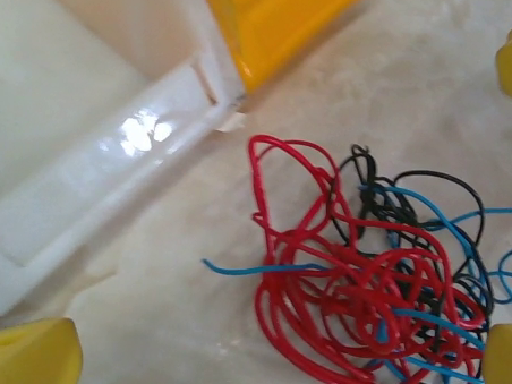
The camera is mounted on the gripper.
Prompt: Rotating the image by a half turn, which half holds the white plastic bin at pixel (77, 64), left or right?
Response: Right.

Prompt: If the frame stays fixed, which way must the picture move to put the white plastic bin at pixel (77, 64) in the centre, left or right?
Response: Right.

